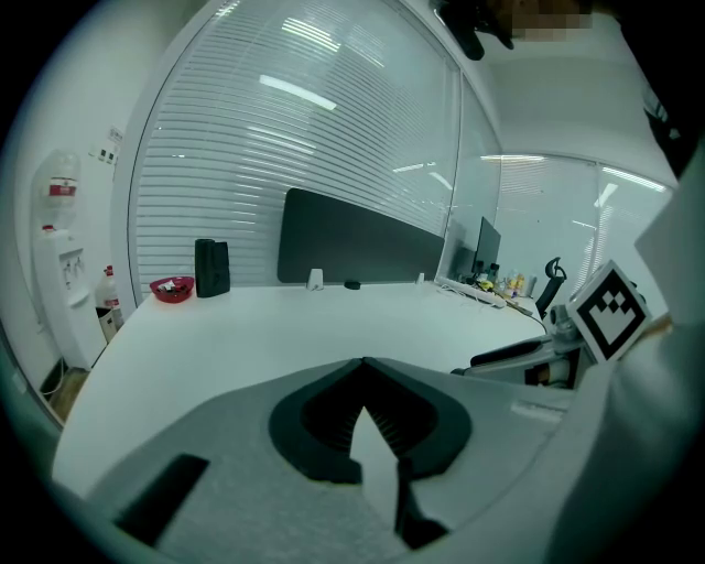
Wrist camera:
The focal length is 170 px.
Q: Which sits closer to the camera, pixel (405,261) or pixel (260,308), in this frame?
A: pixel (260,308)
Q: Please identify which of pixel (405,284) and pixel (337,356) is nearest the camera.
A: pixel (337,356)
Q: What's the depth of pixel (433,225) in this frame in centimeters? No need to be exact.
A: 78
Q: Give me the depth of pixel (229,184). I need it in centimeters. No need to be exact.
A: 30
